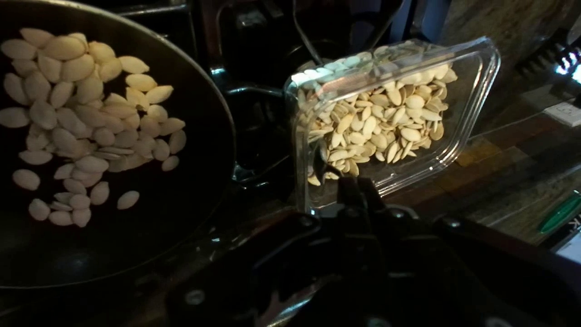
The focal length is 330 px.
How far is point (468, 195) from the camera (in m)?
0.520
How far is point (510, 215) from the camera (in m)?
0.443
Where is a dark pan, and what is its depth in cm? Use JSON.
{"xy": [53, 255], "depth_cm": 24.9}
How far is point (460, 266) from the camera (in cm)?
9.0
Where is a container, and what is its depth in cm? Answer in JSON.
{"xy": [410, 65], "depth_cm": 25.1}
